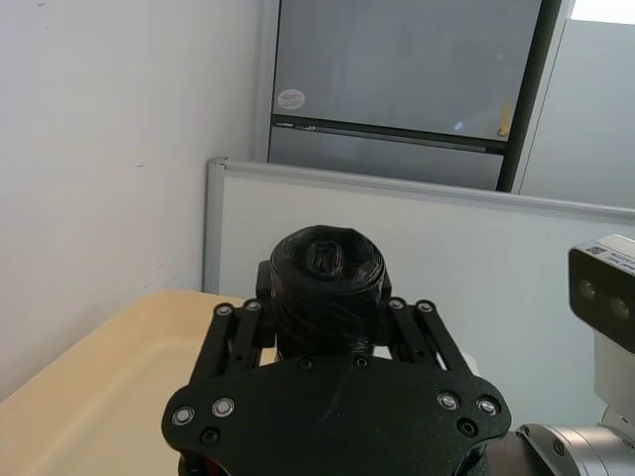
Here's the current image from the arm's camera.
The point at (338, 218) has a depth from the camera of 74.5 cm.
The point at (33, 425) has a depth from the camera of 32.9 cm.
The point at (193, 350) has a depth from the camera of 51.7 cm.
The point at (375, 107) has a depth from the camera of 91.5 cm.
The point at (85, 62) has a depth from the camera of 40.7 cm.
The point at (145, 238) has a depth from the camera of 57.2 cm.
